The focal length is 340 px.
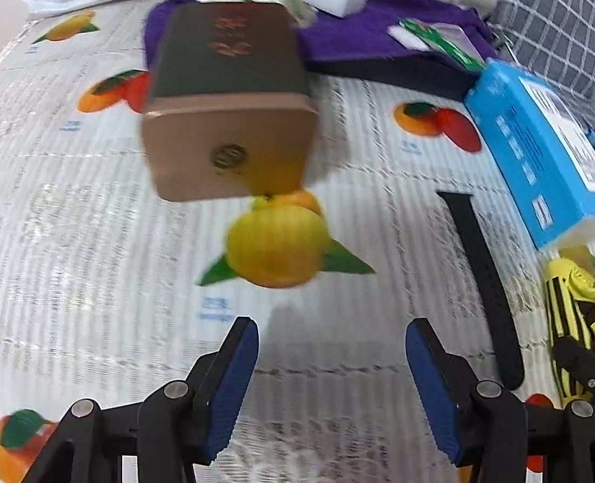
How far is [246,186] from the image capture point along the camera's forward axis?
0.173 meters

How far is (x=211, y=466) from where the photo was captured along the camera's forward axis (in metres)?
0.116

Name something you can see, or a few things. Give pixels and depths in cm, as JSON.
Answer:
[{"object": "black strap", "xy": [484, 281], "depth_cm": 17.9}, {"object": "brown-capped dark box", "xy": [224, 101], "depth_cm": 12.8}, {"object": "purple towel", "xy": [365, 25], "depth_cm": 29.9}]

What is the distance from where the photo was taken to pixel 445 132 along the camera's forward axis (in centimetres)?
24.0

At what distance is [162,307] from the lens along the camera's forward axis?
0.476ft

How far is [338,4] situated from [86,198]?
29.7 cm

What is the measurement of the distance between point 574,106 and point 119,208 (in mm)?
527

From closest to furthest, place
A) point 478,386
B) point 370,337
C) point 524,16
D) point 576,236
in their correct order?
point 478,386, point 370,337, point 576,236, point 524,16

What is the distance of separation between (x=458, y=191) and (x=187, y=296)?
18.5cm

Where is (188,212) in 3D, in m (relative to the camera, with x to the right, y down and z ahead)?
(-0.058, -0.015, 0.172)

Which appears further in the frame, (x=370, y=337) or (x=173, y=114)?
(x=370, y=337)

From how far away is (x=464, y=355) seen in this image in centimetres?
15.5

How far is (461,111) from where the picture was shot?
261 mm

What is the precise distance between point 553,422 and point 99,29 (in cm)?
42.2

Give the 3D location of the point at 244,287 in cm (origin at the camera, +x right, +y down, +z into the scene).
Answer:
(-2.5, 2.2, 15.7)

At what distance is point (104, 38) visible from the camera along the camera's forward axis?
23.9 cm

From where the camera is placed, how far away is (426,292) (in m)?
0.170

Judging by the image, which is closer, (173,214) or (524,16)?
(173,214)
